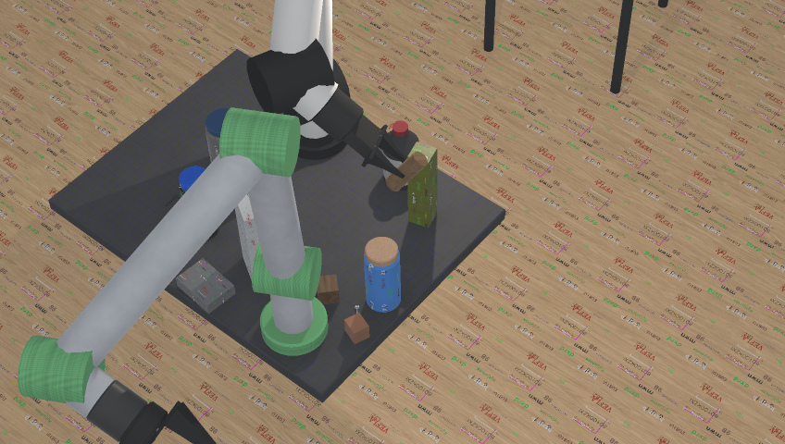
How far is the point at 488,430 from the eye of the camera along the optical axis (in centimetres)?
325.0

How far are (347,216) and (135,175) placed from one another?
17.02 inches

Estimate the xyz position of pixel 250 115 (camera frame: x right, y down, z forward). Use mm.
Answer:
(-207, -156, 2080)

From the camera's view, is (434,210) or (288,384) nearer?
(434,210)

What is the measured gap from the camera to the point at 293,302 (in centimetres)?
243.8

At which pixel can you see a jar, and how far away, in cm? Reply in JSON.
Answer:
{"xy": [382, 274], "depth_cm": 248.1}

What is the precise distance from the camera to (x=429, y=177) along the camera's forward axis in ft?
8.485

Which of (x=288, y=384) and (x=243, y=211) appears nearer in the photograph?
(x=243, y=211)

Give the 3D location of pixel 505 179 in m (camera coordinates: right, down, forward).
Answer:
(0.295, -0.110, 3.719)

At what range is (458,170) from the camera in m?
3.743

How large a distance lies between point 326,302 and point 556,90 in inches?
60.47

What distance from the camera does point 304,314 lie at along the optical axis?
2.477 metres

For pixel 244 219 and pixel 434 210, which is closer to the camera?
pixel 244 219

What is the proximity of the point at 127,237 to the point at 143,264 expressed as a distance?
64.7cm

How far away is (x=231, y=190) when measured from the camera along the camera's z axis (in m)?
2.075

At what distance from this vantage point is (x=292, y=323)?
2485 mm

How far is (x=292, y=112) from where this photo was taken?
272.8 centimetres

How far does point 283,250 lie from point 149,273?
0.294 metres
